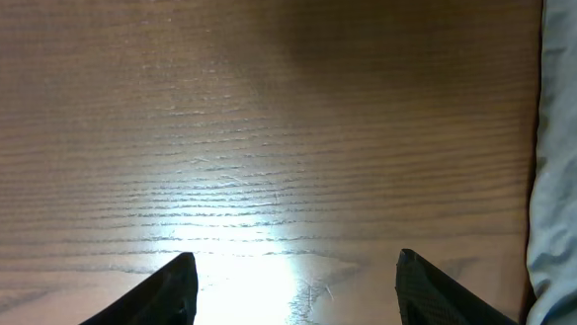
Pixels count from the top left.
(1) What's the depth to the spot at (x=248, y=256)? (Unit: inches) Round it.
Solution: 8
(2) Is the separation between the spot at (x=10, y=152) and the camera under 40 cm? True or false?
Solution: true
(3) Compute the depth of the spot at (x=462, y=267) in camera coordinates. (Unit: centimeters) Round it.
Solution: 21
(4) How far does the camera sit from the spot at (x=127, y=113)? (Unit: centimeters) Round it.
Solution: 18
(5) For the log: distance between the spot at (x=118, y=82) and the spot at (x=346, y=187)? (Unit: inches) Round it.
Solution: 6
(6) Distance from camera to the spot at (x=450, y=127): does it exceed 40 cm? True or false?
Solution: false
